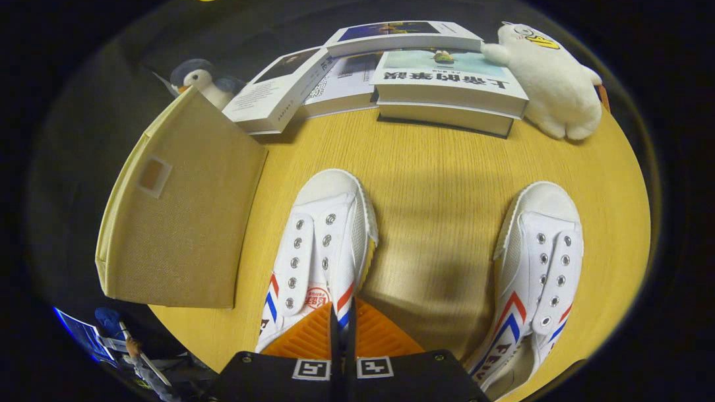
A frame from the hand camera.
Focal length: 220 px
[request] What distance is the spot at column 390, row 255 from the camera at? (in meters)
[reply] 0.193m.
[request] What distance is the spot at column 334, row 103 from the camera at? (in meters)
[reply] 0.283m.
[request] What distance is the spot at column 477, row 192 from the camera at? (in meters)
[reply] 0.197m.
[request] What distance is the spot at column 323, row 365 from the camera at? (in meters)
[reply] 0.057m.
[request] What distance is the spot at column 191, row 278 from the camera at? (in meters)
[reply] 0.160m.
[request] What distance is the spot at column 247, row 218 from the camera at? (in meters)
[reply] 0.259m.
